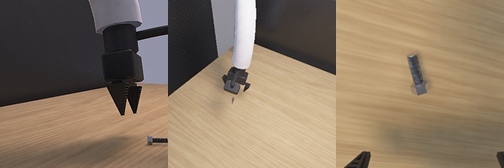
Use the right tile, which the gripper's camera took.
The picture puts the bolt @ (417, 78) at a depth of 6 in.
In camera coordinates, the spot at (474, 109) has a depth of 7 in.
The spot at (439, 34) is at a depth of 6 in.
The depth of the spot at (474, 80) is 6 in.
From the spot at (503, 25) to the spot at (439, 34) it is 2 in.
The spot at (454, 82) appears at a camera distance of 6 in.
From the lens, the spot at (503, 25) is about 6 in away.
